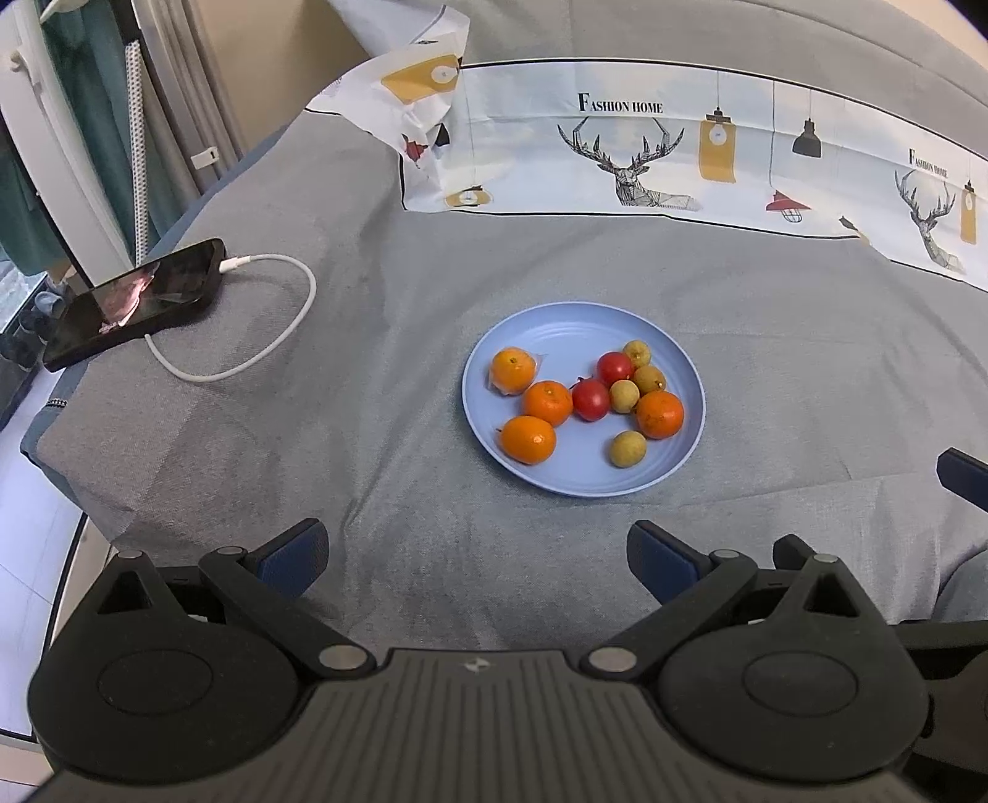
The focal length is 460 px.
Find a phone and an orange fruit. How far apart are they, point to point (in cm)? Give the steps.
Phone: pixel (170, 291), depth: about 24.4 cm
Orange fruit: pixel (547, 399), depth: about 34.3 cm
Difference across the image: about 26.3 cm
Depth difference = 34.3 - 24.4 = 9.9 cm
Straight-line distance = sqrt(difference across the image^2 + depth difference^2) = sqrt(26.3^2 + 9.9^2) = 28.1 cm
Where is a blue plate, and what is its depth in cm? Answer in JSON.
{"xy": [571, 335], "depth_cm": 40.9}
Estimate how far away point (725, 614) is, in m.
0.073
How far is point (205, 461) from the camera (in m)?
0.223
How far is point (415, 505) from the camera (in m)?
0.330
